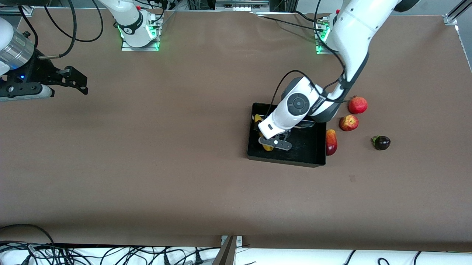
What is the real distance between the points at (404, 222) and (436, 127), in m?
0.482
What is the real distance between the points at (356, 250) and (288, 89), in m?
0.704
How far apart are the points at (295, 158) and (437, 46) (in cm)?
99.5
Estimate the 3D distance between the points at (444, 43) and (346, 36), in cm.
104.3
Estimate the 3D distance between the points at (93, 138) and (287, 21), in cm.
114.4
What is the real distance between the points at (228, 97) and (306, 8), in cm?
157.2
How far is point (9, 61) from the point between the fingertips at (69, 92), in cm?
20.4
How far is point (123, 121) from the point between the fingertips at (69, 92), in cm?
46.9
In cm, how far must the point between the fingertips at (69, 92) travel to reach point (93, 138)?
49.2
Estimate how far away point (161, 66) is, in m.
1.230
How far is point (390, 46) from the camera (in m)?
1.264
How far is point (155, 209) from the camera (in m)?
1.001
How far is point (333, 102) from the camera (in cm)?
75.4
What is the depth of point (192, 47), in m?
1.265
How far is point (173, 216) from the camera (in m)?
0.995
